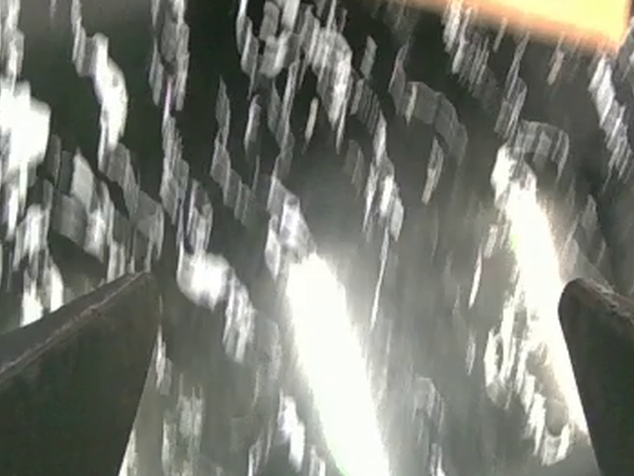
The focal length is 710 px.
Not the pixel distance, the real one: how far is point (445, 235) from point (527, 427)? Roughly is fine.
14 cm or so.
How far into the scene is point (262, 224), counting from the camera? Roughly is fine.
Somewhere near 45 cm.
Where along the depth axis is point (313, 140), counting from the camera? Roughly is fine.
Close to 46 cm.
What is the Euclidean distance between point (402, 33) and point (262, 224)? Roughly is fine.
~16 cm
